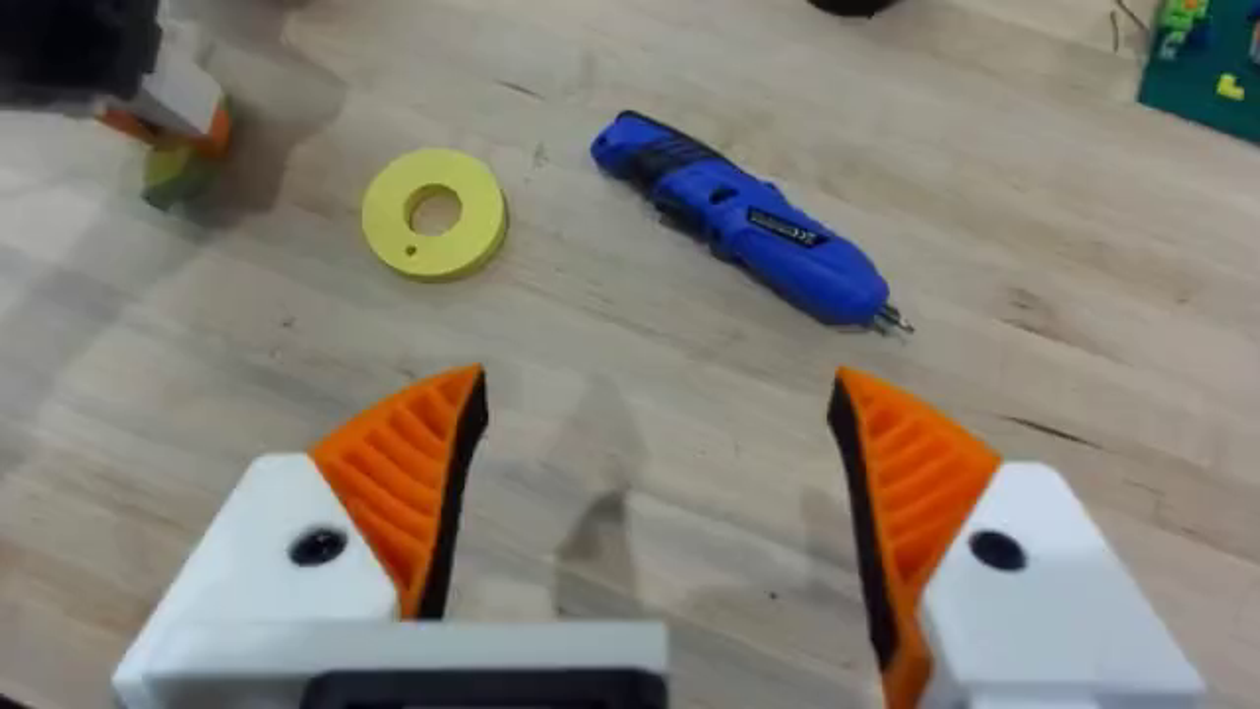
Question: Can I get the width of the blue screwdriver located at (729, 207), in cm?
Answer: 4.9 cm

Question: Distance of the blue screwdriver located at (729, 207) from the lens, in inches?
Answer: 16.8 in

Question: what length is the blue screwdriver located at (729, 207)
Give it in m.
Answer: 0.213 m

